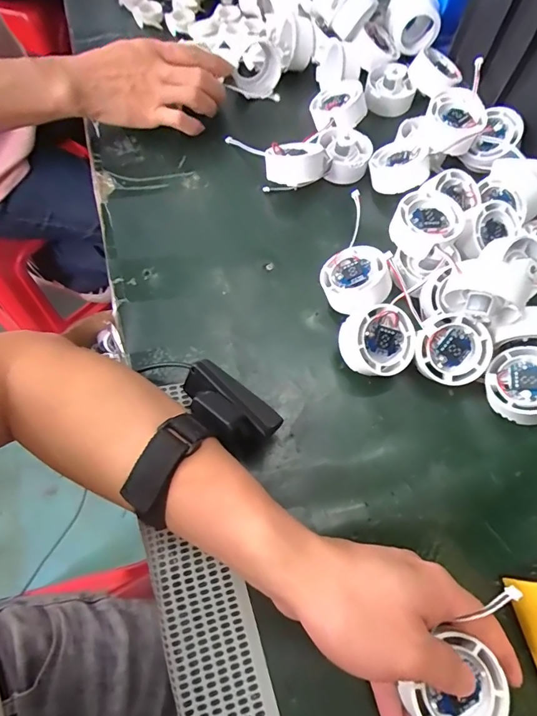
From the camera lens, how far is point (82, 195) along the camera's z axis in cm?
72.2

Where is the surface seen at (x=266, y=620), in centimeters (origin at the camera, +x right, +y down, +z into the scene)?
(-0.1, 16.5, 26.7)

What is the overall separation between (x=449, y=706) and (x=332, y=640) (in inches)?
3.51

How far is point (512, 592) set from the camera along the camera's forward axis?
209 mm

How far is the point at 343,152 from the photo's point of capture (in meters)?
0.41

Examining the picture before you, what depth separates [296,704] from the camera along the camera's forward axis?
0.830 ft

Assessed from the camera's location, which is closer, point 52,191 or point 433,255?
point 433,255

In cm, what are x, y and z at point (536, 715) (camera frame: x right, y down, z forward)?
(16.2, 21.6, 25.6)

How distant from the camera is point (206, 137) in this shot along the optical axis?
449 mm

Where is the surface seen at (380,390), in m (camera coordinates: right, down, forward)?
(0.090, 0.026, 0.343)

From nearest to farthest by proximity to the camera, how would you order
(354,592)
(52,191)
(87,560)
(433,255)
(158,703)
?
1. (354,592)
2. (433,255)
3. (158,703)
4. (52,191)
5. (87,560)

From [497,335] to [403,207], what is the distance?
0.13 metres

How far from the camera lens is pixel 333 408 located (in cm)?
33.4

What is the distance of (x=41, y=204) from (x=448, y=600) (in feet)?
2.61

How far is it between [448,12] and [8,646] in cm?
77.7

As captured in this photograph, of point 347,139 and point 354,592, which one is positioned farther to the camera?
point 347,139

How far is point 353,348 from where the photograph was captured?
1.087 ft

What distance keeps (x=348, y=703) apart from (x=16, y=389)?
280mm

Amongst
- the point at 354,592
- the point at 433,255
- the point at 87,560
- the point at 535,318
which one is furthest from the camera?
the point at 87,560

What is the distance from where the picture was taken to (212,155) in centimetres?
44.2

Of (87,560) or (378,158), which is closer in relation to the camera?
(378,158)

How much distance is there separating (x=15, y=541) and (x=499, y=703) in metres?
1.06

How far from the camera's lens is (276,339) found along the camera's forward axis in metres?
0.36
